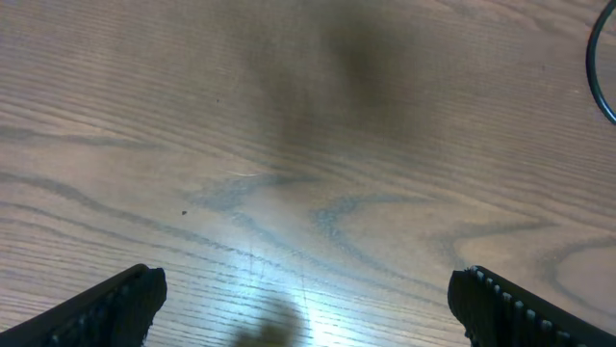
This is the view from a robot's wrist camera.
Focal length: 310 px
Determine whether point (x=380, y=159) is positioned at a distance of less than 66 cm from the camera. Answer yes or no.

Yes

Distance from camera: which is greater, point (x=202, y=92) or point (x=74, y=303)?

Point (x=202, y=92)

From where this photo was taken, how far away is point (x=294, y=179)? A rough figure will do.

Approx. 28 cm

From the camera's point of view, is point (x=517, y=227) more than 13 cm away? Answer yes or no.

Yes

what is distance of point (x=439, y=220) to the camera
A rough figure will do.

Approx. 28 cm

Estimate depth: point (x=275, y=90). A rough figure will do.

Approx. 29 cm

